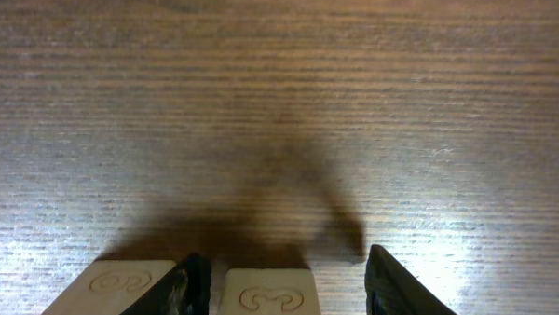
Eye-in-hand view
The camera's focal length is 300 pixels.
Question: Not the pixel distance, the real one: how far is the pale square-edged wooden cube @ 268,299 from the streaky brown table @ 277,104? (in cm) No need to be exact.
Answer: Approximately 6 centimeters.

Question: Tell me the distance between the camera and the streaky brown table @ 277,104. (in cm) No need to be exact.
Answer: Approximately 9 centimeters.

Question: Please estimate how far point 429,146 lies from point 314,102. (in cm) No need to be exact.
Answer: Approximately 4 centimeters.

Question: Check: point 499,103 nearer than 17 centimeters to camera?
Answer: Yes.

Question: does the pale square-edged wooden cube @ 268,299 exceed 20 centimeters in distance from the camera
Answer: No.

